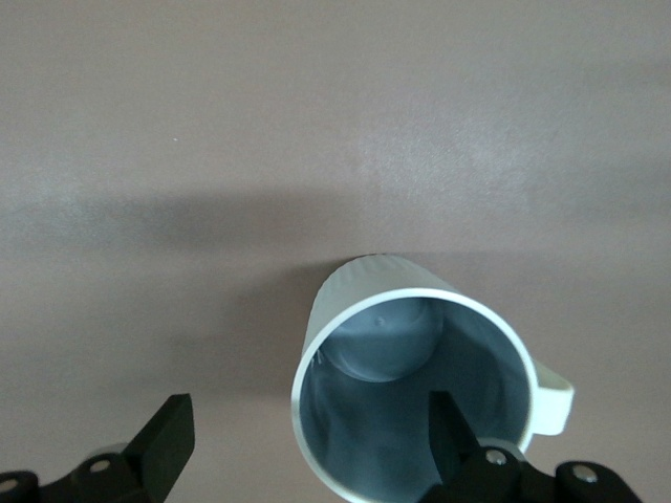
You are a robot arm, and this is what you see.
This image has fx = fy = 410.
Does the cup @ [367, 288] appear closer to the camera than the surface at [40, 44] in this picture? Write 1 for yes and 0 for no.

1

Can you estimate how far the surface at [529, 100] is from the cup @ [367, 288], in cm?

14.0 centimetres

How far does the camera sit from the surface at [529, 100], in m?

0.203 metres

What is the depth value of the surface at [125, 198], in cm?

21.1 centimetres

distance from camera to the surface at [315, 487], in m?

0.235 metres

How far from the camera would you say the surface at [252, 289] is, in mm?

218 millimetres

